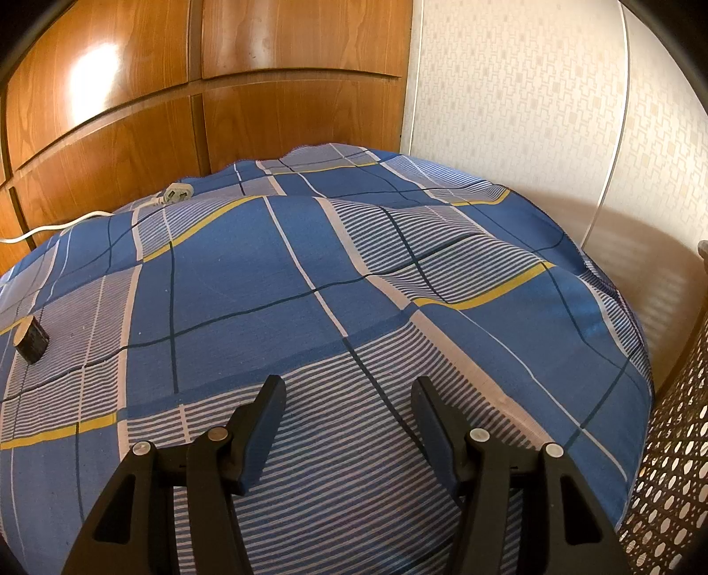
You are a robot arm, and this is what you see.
less depth (point (464, 458) vs point (361, 187)): point (464, 458)
measured depth of point (234, 192) (inches): 11
depth at point (119, 381) (inches): 4
